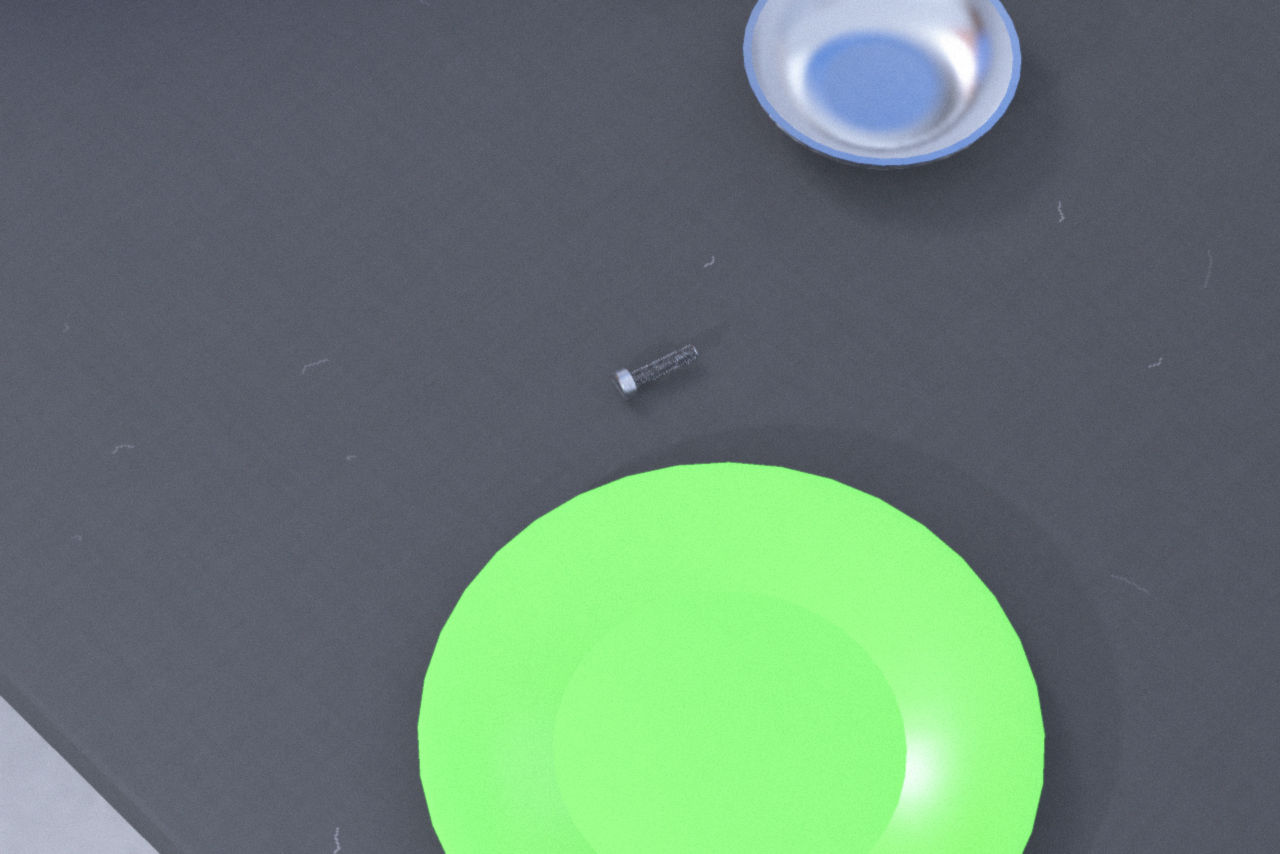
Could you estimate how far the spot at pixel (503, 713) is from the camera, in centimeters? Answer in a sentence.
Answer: The image puts the spot at pixel (503, 713) at a depth of 108.4 cm.
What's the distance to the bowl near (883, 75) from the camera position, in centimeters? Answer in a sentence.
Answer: In this image, the depth of the bowl near (883, 75) is roughly 123.1 cm.
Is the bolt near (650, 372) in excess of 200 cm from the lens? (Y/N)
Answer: N.
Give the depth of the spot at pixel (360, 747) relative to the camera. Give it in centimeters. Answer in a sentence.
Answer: The scene depth at the spot at pixel (360, 747) is 108.8 cm.
